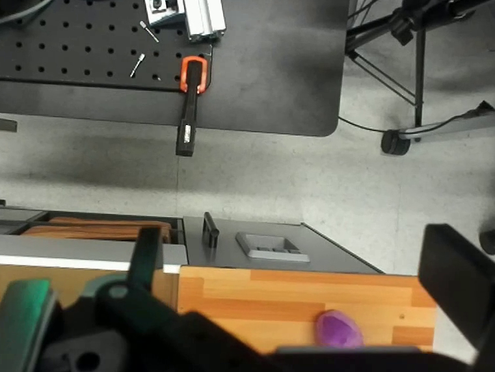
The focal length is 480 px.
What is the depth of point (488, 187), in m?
1.305
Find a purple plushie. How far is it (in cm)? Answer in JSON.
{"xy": [337, 329], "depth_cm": 67.8}
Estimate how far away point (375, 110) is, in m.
1.276
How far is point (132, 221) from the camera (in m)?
1.199
